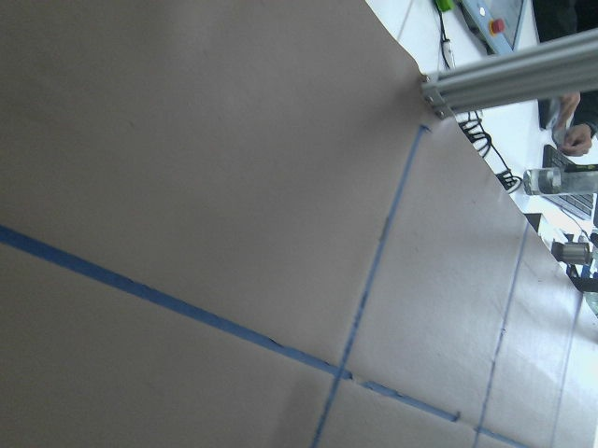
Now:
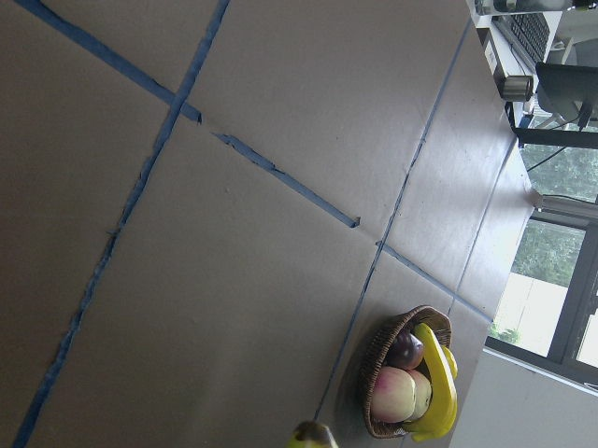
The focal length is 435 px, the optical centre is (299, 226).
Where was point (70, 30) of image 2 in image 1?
[286, 350]
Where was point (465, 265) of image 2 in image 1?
[554, 424]
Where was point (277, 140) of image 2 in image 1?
[398, 372]
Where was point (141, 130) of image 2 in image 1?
[319, 398]
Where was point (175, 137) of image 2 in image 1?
[337, 395]
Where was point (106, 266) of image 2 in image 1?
out of view
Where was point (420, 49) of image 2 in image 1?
[492, 263]
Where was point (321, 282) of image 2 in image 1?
out of view
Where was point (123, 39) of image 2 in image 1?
[311, 344]
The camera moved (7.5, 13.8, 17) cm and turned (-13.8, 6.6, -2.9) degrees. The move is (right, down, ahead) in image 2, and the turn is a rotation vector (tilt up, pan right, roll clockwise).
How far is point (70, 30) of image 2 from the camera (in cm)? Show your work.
In image 1: (286, 350)
Lens distortion: small
Without the rotation = (286, 350) rotated by (13.8, -6.6, 2.9) degrees = (233, 241)
Disparity in y = 241 − 30 = 211 px
Pixels from centre = 241 − 226 = 15 px
Depth = (focal length × move down − pixels from centre × move ahead) / disparity = (435 × 13.8 − 15 × 17) / 211 = (6003 − 255) / 211 = 5748 / 211 = 27.2 cm
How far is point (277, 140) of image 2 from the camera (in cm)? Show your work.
In image 1: (398, 372)
Lens distortion: small
Without the rotation = (398, 372) rotated by (13.8, -6.6, 2.9) degrees = (338, 264)
Disparity in y = 264 − 140 = 124 px
Pixels from centre = 264 − 226 = 38 px
Depth = (focal length × move down − pixels from centre × move ahead) / disparity = (435 × 13.8 − 38 × 17) / 124 = (6003 − 646) / 124 = 5357 / 124 = 43.2 cm
